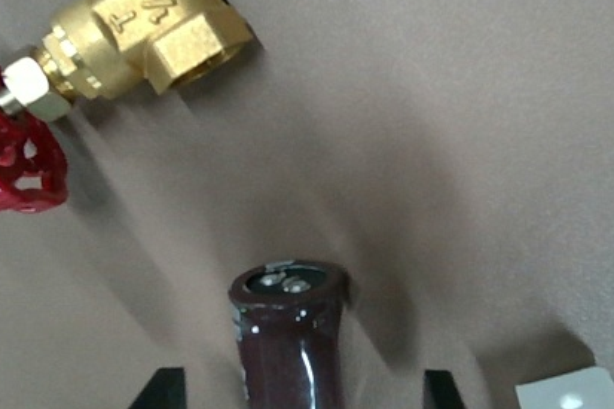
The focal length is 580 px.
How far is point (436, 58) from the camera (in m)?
0.146
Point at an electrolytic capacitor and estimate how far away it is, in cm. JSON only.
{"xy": [292, 406], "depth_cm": 14.0}
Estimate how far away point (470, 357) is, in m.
0.167
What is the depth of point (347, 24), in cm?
14.6
